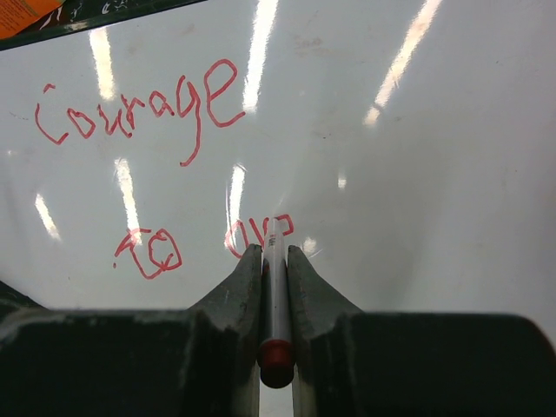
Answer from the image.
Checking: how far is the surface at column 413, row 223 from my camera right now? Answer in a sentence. Looking through the camera, the surface at column 413, row 223 is about 18.7 centimetres away.
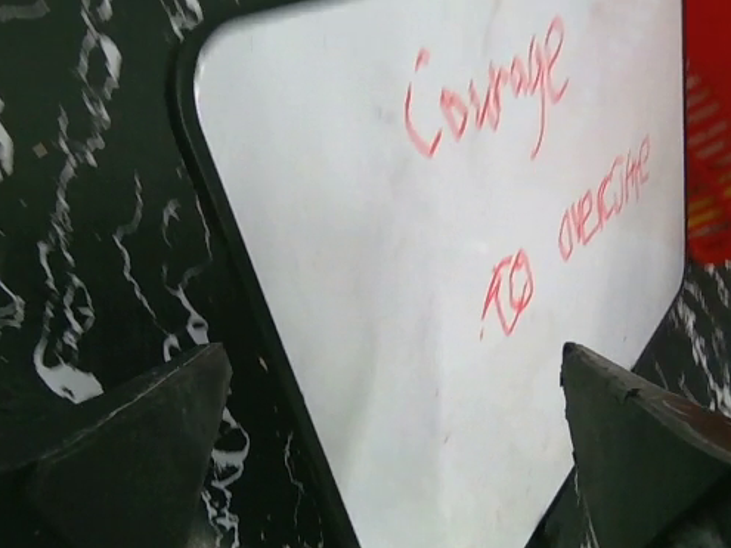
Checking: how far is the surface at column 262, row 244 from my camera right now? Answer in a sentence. Looking through the camera, the surface at column 262, row 244 is about 16.1 centimetres away.
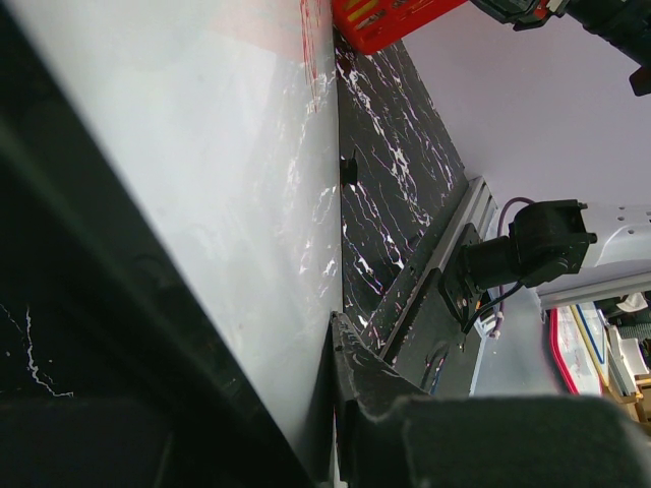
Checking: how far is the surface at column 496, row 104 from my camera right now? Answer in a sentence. Looking through the camera, the surface at column 496, row 104 is about 69.8 centimetres away.
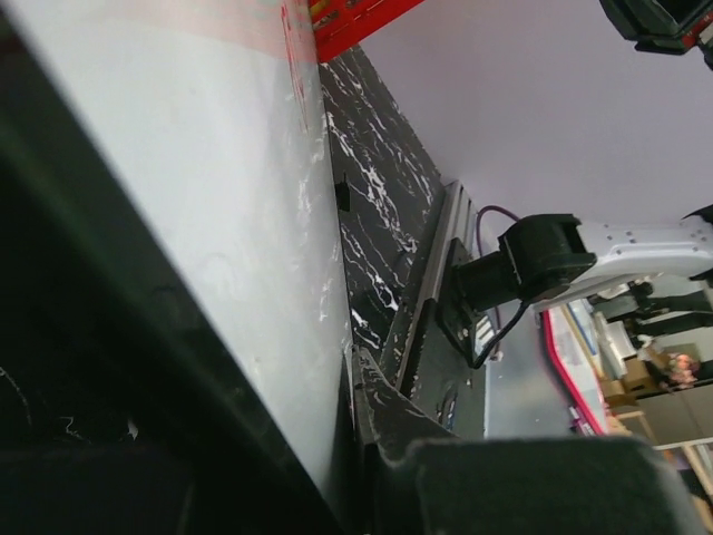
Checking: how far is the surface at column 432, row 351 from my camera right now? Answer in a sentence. Looking through the camera, the surface at column 432, row 351 is about 38.8 centimetres away.
